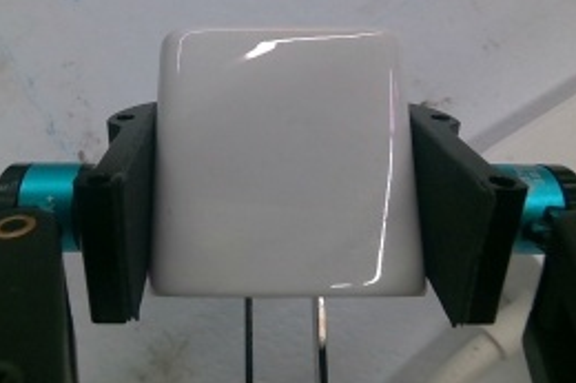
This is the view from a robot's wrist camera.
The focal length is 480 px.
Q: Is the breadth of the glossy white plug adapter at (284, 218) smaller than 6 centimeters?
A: yep
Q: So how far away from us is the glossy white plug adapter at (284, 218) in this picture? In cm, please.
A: around 7.4 centimeters
